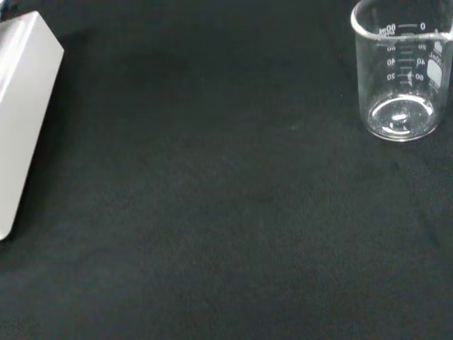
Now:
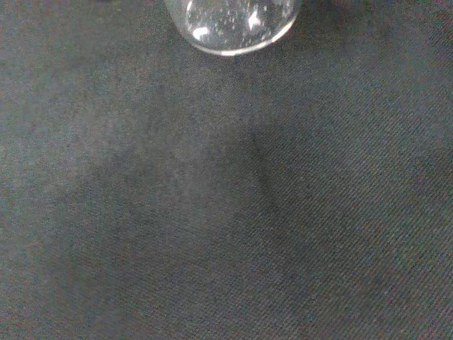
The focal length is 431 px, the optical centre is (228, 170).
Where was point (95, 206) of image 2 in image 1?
[331, 255]
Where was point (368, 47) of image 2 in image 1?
out of view
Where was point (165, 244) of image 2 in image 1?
[382, 275]
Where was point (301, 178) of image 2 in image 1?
out of view
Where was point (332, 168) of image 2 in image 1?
out of view
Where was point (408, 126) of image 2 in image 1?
out of view
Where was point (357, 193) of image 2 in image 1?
out of view
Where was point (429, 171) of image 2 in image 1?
out of view
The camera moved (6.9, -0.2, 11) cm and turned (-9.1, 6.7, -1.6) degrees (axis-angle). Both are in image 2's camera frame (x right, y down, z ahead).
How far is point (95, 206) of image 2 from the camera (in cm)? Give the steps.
Same point in image 1: (331, 255)
Lens distortion: small
Corrected for the turn = (331, 255) rotated by (9.1, -6.7, 1.6) degrees = (276, 186)
Disparity in x = 276 - 95 = 181 px
Pixels from centre = 276 - 228 = 48 px
Depth = (focal length * move right - pixels from centre * move ahead) / disparity = (431 * 6.9 - 48 * 11) / 181 = (2973.9 - 528) / 181 = 2445.9 / 181 = 13.5 cm
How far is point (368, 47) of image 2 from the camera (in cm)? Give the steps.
Same point in image 1: out of view, so can't triangulate
Estimated depth ≈ 15.1 cm
